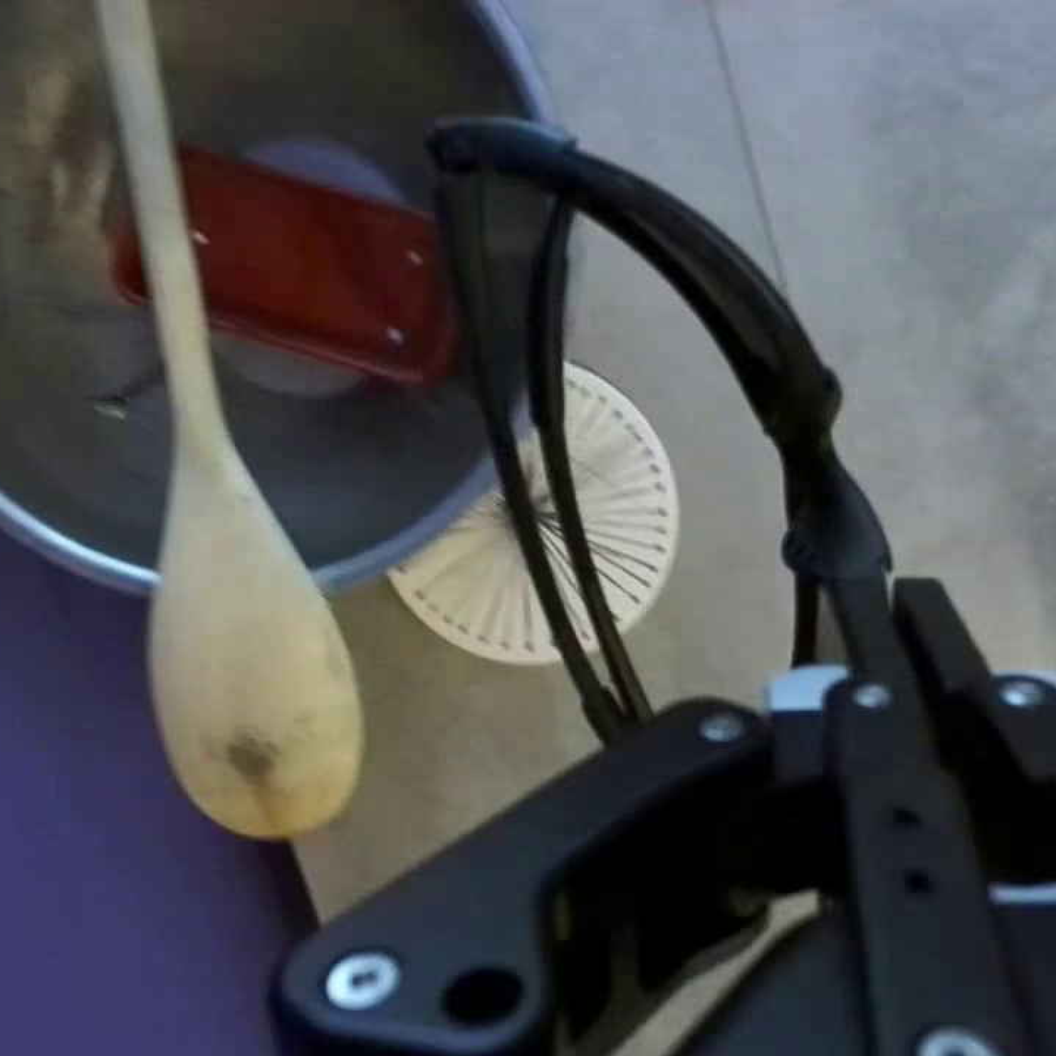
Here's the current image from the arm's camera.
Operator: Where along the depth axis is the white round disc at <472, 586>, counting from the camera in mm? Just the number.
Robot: 366
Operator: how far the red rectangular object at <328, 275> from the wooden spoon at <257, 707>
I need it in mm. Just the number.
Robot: 127
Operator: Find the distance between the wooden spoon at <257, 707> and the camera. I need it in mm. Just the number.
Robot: 287
